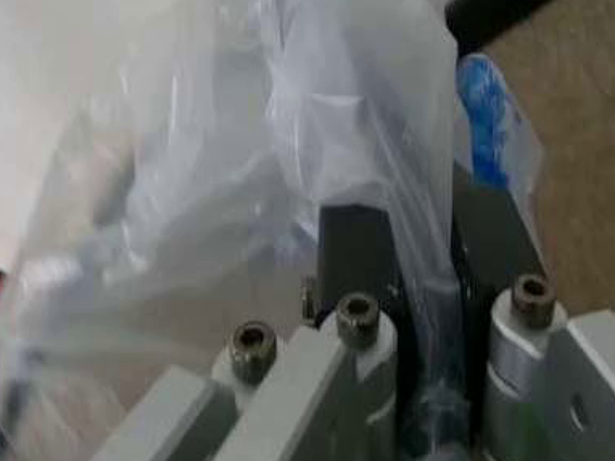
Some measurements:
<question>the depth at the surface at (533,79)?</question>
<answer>15.8 inches.</answer>
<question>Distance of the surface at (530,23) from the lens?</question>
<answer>16.3 inches.</answer>
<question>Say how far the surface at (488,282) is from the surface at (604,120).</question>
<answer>12.3 inches.</answer>
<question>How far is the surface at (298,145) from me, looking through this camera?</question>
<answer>5.2 inches.</answer>
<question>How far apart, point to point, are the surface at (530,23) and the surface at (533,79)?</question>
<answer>1.6 inches.</answer>
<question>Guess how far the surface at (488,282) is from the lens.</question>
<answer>3.9 inches.</answer>
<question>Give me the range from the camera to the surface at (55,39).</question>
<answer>19.7 inches.</answer>
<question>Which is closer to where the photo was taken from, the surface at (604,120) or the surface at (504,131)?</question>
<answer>The surface at (504,131).</answer>
